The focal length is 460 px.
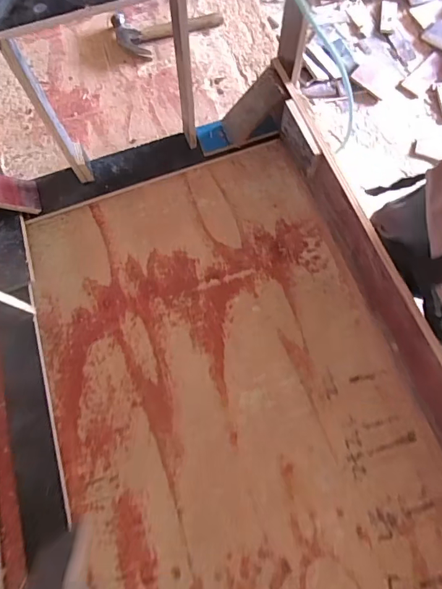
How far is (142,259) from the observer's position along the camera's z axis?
804 millimetres

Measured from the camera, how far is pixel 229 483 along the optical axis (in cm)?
72.9

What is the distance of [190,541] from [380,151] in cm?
137.2

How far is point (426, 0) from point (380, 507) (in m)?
1.999

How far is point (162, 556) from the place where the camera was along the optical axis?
0.711 meters

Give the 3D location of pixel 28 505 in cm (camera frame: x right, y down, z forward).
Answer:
(-26.7, 27.6, 72.2)

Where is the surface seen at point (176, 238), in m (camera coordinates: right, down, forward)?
(-0.079, -0.106, 0.808)

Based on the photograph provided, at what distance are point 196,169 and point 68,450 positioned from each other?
0.498 metres

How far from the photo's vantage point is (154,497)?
0.727 meters

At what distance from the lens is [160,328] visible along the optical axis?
2.548 feet

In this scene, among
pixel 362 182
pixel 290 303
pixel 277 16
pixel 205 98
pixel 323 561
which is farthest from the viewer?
pixel 277 16

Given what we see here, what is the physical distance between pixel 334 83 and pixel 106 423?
4.933 ft

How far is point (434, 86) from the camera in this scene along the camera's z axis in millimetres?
1662

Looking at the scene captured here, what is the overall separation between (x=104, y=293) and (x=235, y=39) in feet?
2.054

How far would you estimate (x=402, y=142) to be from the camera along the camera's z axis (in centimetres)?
159.9

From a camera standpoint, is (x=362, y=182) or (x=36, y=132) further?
(x=362, y=182)

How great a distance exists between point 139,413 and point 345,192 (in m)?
0.454

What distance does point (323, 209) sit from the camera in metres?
0.774

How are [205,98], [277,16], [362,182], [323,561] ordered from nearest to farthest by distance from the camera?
[323,561] → [205,98] → [362,182] → [277,16]

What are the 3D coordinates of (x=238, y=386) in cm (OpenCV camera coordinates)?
(2.7, 12.8, 75.5)

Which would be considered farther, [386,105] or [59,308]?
[386,105]

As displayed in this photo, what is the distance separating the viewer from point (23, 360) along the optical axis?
0.768m

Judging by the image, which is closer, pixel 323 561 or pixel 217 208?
pixel 323 561
